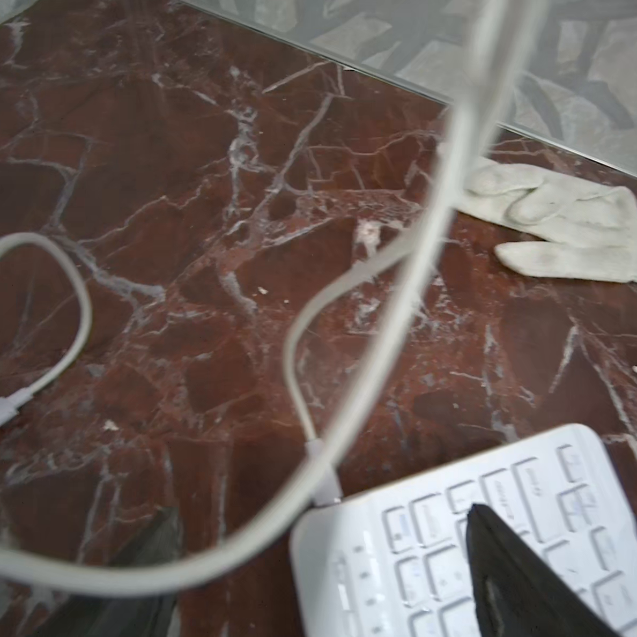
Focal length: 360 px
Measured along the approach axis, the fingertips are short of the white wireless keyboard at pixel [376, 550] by 2.1 cm.
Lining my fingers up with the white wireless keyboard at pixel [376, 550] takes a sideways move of 2.0 cm right.
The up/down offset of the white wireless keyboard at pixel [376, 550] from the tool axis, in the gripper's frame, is 4.3 cm down.
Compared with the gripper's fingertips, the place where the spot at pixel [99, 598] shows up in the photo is lower.
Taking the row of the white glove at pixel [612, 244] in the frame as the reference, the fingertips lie below it.
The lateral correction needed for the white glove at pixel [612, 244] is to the right.
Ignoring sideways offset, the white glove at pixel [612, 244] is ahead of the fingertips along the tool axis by 20.8 cm.
